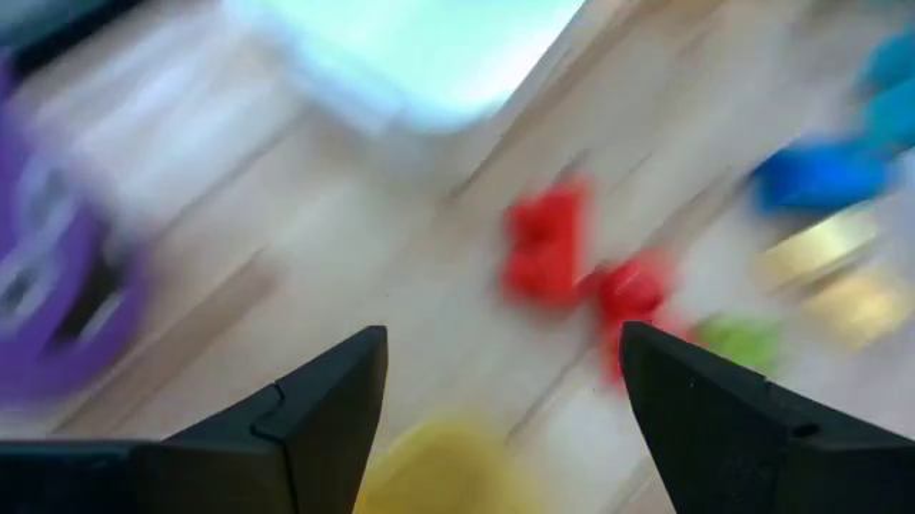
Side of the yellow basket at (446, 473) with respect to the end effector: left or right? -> Left
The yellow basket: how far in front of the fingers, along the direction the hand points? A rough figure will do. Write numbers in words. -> Three inches
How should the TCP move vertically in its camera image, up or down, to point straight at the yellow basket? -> Down
